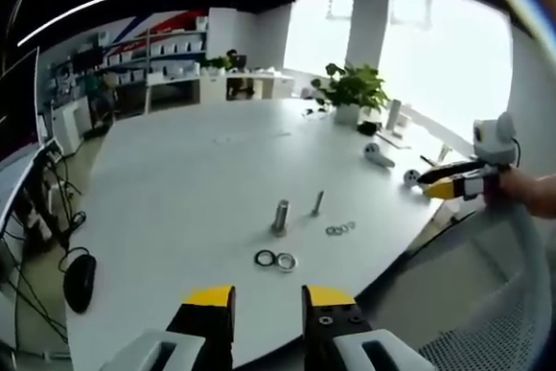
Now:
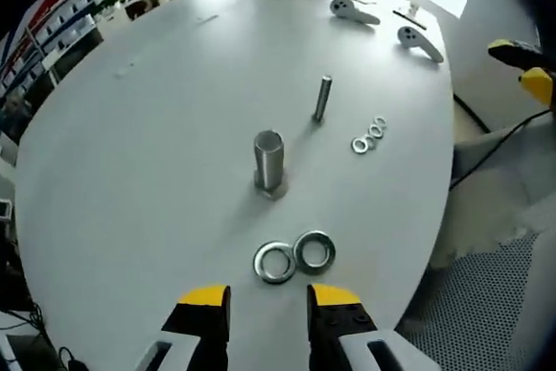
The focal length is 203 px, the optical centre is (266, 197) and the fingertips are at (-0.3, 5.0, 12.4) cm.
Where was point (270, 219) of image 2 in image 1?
[271, 243]
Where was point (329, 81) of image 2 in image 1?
[322, 190]
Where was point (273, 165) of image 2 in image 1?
[283, 214]
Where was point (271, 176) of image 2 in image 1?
[281, 221]
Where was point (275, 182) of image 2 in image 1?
[281, 225]
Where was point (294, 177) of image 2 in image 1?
[291, 231]
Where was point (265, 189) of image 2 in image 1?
[275, 229]
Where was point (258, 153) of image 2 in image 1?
[278, 209]
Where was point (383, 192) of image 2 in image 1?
[335, 254]
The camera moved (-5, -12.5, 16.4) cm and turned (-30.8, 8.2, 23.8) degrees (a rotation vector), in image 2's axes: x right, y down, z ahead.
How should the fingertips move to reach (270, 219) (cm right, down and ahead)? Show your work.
Match in image 1: (271, 243)
Lens distortion: small
With the camera's turn undone = (271, 243) rotated by (30.8, -8.2, -23.8) degrees = (237, 134)
Parallax in y = 134 − 219 = -85 px
Pixels from centre = 134 − 197 = -63 px
Depth = (focal length × move down − pixels from centre × move ahead) ÷ parallax = (203 × (-12.5) − (-63) × 16.4) ÷ (-85) = (-2537.5 − (-1033.2)) ÷ (-85) = -1504.3 ÷ (-85) = 17.7 cm
Right of the camera = (x − centre x) × depth ÷ focal length = (270 − 266) × 17.7 ÷ 203 = 0.3 cm
Down from the camera = (y − centre y) × depth ÷ focal length = (219 − 197) × 17.7 ÷ 203 = 1.9 cm
Offset = (right, down, depth) − fingertips = (0.3, 1.9, 17.7) − (-0.3, 5.0, 12.4) = (0.6, -3.1, 5.3) cm
Would the fingertips close on that exact spot? no
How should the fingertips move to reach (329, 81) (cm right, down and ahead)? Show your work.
Match in image 1: (322, 190)
Lens distortion: too large to triangulate
Depth by eye ≈ 14.8 cm
Right of the camera ≈ 5.4 cm
Down from the camera ≈ -10.0 cm
Offset = (right, down, depth) − fingertips = (5.4, -10.0, 14.8) − (-0.3, 5.0, 12.4) = (5.7, -15.0, 2.4) cm
Would the fingertips close on that exact spot? no
